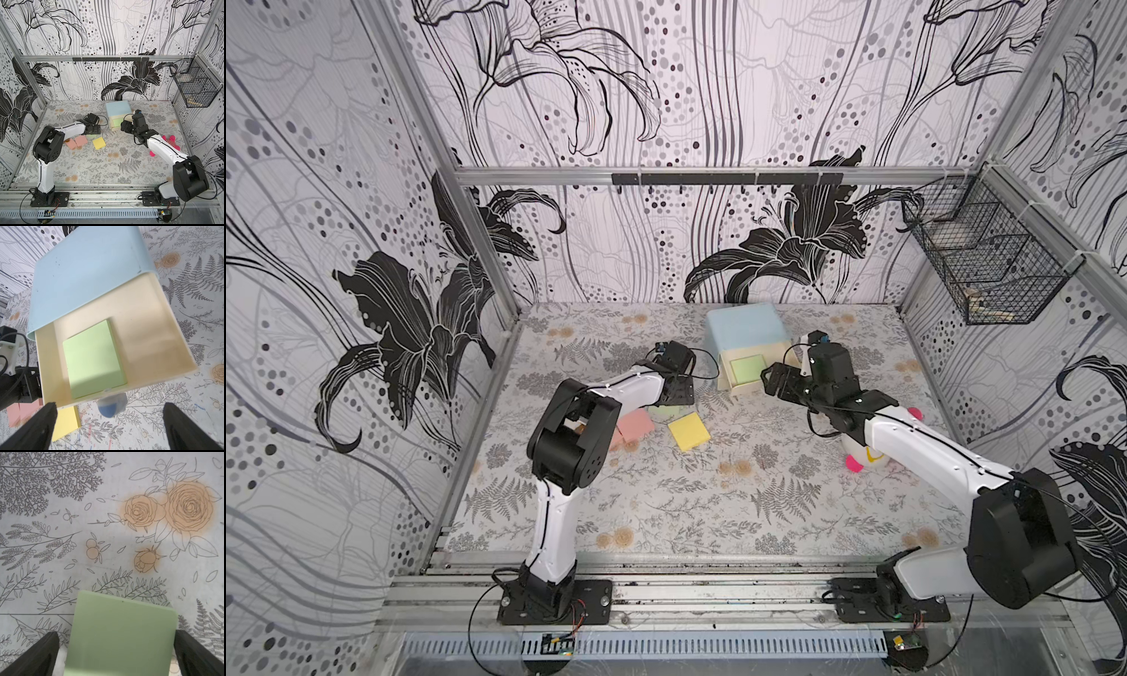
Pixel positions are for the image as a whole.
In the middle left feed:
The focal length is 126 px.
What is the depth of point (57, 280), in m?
0.16
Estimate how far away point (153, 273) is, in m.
0.11
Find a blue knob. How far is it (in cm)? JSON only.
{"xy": [108, 408], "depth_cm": 12.1}
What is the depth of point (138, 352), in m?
0.15
